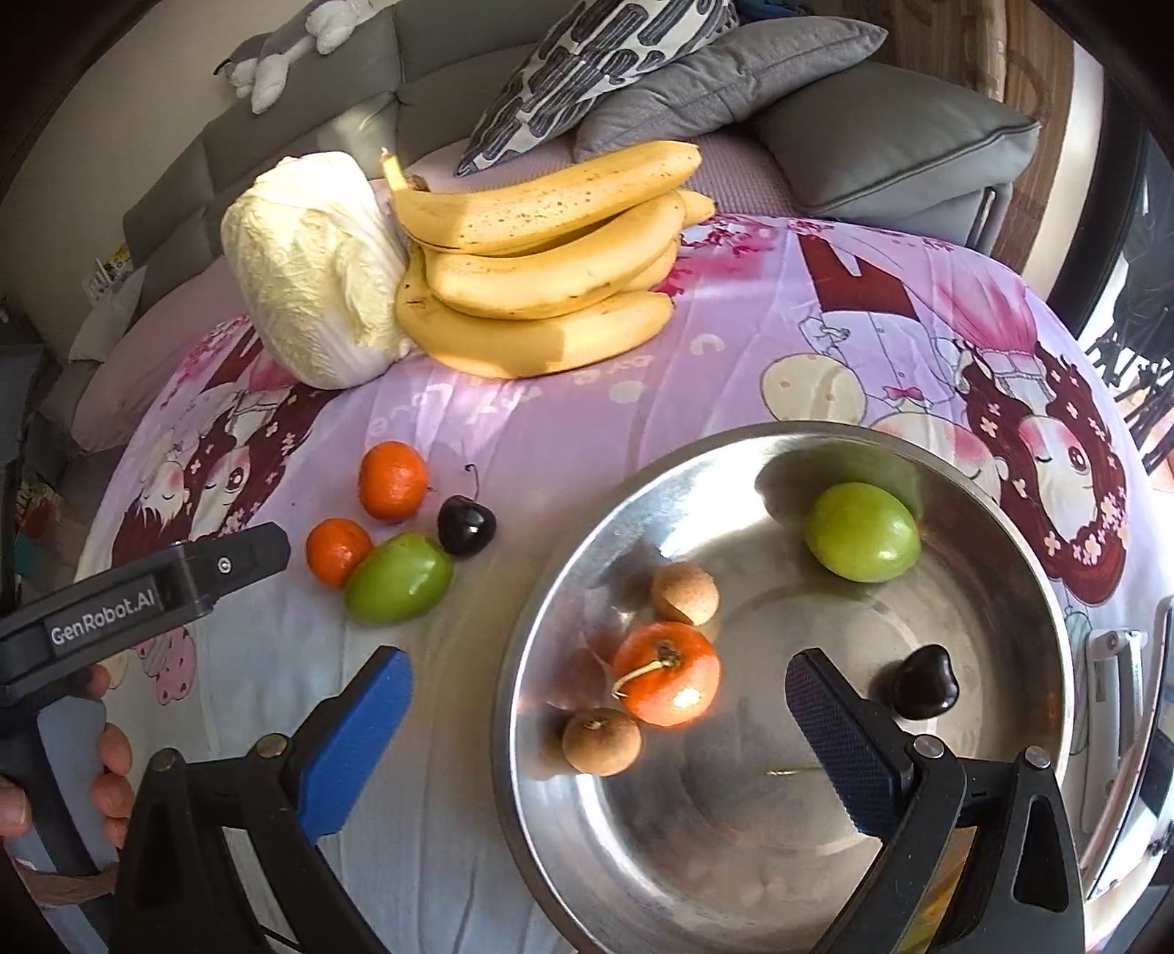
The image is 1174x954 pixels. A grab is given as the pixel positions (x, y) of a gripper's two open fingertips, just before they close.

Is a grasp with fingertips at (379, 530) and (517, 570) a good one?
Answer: No

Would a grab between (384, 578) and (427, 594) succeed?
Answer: No

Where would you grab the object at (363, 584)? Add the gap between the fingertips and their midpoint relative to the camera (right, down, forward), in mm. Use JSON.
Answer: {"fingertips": [[357, 625], [500, 507]], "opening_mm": 90, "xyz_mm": [-78, 23, 196]}

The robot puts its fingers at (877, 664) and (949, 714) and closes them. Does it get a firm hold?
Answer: Yes

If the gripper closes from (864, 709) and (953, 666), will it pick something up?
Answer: Yes

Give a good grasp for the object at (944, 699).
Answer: [[903, 627], [918, 746]]

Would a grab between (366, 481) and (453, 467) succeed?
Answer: Yes

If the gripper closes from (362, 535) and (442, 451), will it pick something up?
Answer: Yes

